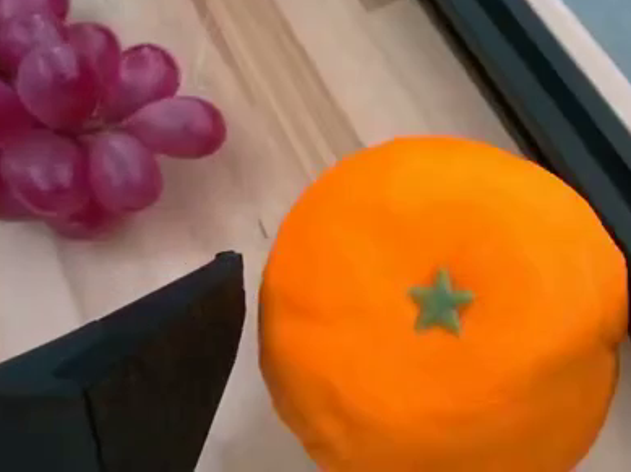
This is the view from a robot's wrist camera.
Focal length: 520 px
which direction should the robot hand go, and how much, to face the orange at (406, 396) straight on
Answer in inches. left by 0.3, down by 0.1
